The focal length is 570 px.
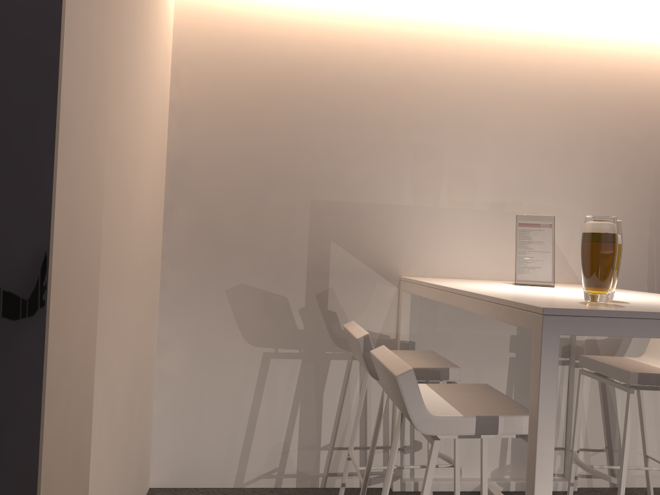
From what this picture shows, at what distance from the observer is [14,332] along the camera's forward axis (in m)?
1.31

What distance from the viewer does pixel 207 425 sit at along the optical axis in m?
2.83

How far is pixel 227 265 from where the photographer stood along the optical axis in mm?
2842

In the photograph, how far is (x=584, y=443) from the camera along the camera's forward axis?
3.07 metres

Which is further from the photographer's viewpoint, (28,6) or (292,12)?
(292,12)

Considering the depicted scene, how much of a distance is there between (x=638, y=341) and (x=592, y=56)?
1.56 m

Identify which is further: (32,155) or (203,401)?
(203,401)

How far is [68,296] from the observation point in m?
1.46

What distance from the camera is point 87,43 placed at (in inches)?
59.5

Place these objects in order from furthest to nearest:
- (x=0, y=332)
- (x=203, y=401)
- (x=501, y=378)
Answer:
1. (x=501, y=378)
2. (x=203, y=401)
3. (x=0, y=332)

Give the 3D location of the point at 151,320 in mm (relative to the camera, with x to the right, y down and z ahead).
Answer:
(-822, 337, 2635)

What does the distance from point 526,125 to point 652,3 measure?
0.99 meters

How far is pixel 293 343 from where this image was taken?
2882 mm

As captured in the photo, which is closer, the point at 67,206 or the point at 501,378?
the point at 67,206

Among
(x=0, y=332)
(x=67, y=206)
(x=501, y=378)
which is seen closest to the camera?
(x=0, y=332)

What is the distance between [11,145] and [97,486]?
113cm

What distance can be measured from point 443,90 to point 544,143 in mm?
615

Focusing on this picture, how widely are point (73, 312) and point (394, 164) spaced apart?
1.85 meters

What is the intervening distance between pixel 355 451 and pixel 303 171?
1.45 m

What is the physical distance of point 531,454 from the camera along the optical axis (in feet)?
4.86

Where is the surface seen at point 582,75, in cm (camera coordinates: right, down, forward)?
(135, -92, 307)

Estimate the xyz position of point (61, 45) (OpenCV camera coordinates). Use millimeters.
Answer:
(-622, -468, 1324)

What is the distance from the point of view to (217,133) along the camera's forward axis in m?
2.83
